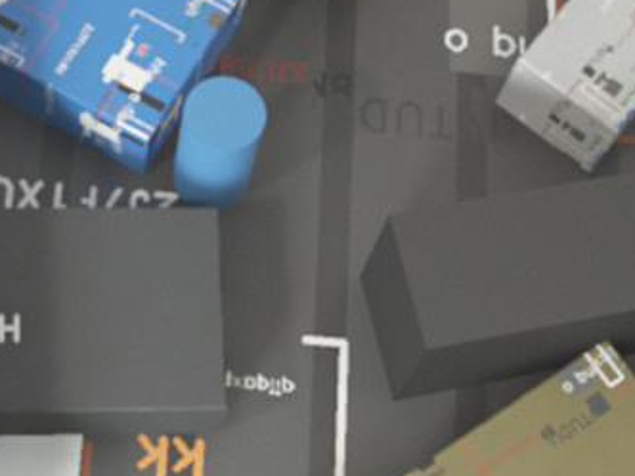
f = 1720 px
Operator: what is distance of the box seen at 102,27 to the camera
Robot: ~59.8 cm.
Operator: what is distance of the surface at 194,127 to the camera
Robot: ~56.6 cm.
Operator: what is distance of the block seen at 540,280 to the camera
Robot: ~55.7 cm.
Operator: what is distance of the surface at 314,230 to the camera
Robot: ~61.3 cm.
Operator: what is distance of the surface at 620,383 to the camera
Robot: ~57.7 cm.
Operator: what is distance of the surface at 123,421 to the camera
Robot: ~56.0 cm.
